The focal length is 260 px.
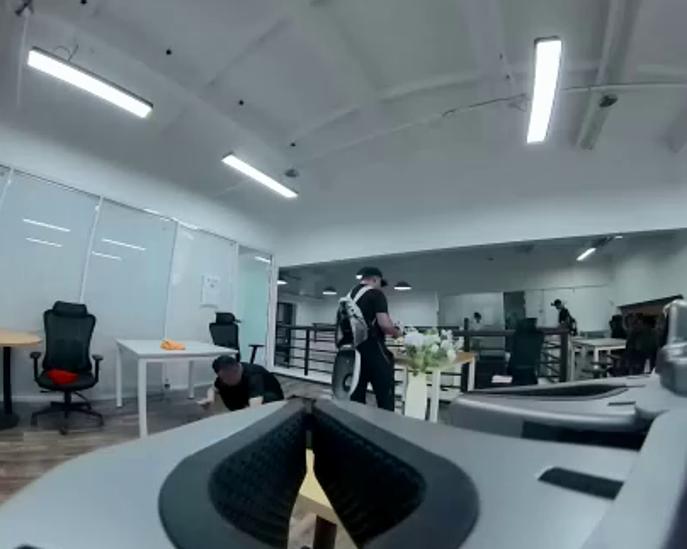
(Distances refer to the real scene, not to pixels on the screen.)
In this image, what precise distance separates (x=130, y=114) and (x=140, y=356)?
2.786 metres

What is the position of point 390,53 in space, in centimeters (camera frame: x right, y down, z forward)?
(54.4, -225.8, 218.1)

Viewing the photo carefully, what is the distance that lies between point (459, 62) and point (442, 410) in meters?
3.870

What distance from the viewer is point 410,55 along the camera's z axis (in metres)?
2.191

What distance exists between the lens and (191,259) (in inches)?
122.75

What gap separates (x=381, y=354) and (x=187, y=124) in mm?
3437

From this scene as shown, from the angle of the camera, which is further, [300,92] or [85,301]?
[300,92]

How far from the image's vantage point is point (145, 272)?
253.3cm

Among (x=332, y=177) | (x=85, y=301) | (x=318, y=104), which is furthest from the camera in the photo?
(x=332, y=177)

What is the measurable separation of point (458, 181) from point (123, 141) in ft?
14.679

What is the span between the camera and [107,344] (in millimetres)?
2050

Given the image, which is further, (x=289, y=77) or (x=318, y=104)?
(x=318, y=104)

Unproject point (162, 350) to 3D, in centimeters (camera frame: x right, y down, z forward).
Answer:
(-149.1, 64.6, 177.2)

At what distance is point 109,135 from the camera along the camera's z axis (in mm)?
2098

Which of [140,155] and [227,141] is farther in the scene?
[227,141]

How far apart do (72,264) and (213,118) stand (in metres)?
2.274

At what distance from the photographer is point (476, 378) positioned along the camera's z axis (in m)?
2.657

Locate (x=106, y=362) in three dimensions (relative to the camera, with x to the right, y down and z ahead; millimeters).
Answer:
(-2524, 970, 1997)

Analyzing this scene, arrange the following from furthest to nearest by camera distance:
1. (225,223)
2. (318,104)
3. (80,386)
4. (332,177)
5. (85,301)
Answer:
(332,177), (225,223), (318,104), (85,301), (80,386)

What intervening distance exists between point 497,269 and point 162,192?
6.685 m

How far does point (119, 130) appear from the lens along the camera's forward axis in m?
2.201

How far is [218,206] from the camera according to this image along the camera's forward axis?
359.8 centimetres

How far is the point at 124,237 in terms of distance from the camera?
232.2cm
